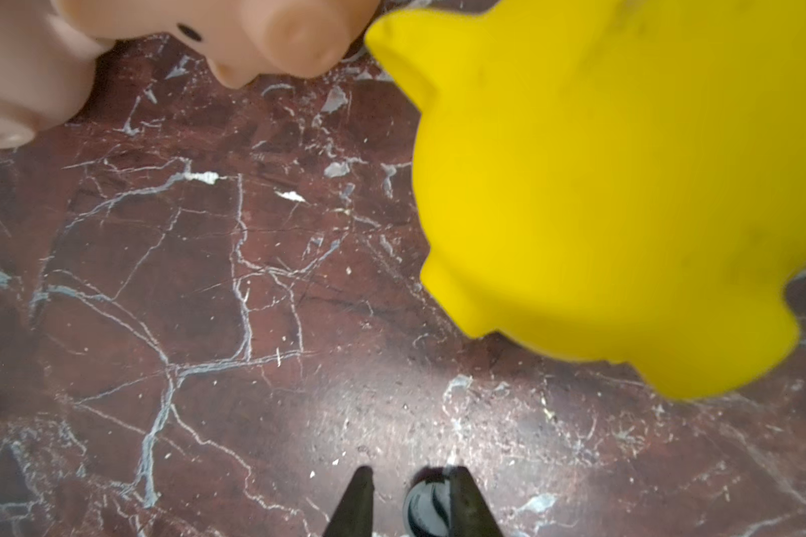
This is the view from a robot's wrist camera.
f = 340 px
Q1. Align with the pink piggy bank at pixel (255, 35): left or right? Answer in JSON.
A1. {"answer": "left"}

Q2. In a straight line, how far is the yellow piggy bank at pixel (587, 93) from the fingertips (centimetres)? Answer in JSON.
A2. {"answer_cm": 9.7}

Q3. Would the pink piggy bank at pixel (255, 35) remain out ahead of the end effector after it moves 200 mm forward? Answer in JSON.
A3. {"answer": false}

